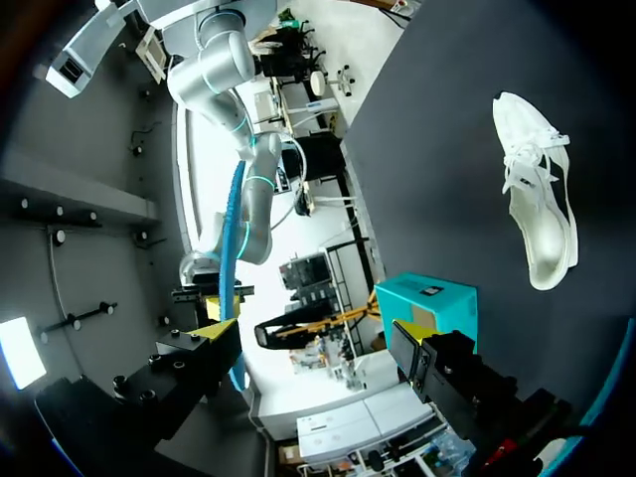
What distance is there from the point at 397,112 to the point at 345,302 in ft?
10.21

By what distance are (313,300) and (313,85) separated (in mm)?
2773

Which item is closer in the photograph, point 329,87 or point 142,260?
point 142,260

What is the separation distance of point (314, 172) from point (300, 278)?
139.5 cm

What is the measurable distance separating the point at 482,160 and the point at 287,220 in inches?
118.89

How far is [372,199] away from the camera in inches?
34.13

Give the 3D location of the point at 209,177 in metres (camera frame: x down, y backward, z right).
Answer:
(-1.094, -3.021, -1.763)

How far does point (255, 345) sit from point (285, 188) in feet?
8.61

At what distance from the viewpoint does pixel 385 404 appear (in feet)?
7.62

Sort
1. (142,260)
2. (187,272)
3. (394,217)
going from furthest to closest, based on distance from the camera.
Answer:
(142,260)
(394,217)
(187,272)

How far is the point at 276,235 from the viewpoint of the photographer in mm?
3182

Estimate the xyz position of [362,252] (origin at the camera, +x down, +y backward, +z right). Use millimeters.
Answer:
(147, -3332, 741)

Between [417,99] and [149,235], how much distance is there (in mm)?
3617

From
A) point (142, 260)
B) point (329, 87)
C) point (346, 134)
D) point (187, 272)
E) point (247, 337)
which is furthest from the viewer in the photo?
point (247, 337)

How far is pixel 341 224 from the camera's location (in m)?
3.32

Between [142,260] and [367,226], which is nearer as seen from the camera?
[367,226]

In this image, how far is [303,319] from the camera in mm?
2361

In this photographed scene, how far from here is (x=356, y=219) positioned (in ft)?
10.98

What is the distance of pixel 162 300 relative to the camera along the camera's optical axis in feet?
8.33

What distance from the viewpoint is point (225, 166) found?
305.7cm

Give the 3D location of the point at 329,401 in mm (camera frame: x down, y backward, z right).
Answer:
(2476, -2605, 207)

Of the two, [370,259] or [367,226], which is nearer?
[367,226]

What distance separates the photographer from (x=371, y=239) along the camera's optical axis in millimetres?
1021
